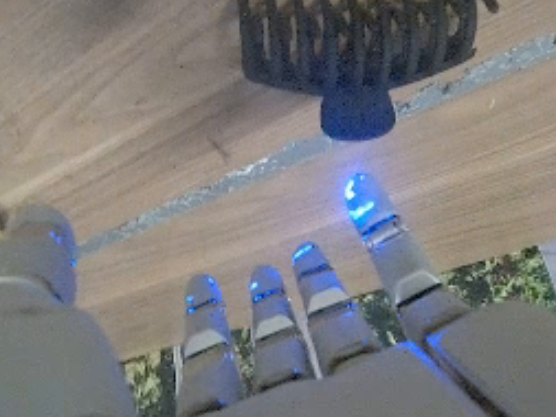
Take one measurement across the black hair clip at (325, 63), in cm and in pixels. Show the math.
Real size ≈ 10.5 cm
Edges: (243, 70), (473, 52)
Apparent size = √((473 − 243)² + (70 − 52)²) = 231 px
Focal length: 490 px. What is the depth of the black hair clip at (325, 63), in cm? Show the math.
Depth = focal length × real size ÷ apparent size = 490 × 10.5 ÷ 231 = 22.3 cm
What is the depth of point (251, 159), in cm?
32.3
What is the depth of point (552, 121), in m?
0.318
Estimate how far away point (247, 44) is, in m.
0.218
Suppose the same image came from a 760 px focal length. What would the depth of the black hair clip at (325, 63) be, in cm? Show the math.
Depth = focal length × real size ÷ apparent size = 760 × 10.5 ÷ 231 = 34.5 cm
